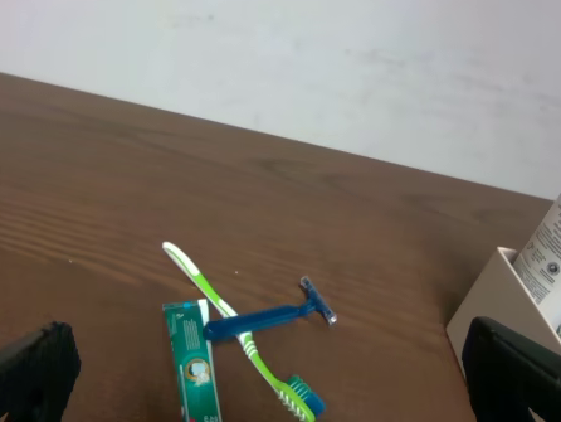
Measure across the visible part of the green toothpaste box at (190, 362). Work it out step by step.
Actual span ≈ 2.3 cm
Edges: (175, 365), (211, 360)
Span in the image = √((211 − 175)² + (365 − 360)²) = 36 px
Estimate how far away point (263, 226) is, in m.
0.421
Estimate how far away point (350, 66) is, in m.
0.553
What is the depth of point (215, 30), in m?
0.553
